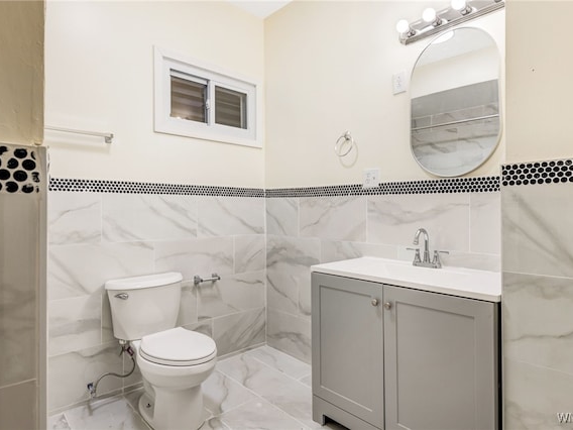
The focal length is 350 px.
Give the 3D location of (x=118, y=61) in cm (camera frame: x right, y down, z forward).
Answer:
(-105, -96, 224)

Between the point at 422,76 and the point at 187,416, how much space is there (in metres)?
2.21

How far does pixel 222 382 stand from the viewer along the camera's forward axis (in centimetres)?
235

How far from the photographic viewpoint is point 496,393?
1.24 metres

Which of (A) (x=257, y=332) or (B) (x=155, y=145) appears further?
(A) (x=257, y=332)

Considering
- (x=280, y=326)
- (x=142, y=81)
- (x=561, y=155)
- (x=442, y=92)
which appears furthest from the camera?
(x=280, y=326)

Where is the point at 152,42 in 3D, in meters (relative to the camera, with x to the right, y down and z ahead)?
(-0.89, -1.15, 2.39)

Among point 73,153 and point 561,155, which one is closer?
point 561,155

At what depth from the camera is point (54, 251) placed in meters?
2.00

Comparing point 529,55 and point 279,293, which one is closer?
point 529,55

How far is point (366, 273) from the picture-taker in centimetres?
173

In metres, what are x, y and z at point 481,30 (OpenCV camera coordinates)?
(0.98, -0.92, 1.75)

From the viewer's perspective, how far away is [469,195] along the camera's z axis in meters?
1.78

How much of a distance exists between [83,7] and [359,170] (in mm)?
1914

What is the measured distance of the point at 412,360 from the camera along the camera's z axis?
4.89 feet

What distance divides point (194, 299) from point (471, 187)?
75.5 inches

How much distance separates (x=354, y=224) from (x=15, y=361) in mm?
2003

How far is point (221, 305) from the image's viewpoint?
106 inches

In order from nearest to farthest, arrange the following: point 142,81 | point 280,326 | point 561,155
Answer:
point 561,155 → point 142,81 → point 280,326

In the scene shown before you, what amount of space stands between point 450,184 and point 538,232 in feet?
2.47

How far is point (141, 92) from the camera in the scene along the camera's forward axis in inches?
92.1

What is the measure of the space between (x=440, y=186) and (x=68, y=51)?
2224 millimetres

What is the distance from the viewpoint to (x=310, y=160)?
262cm
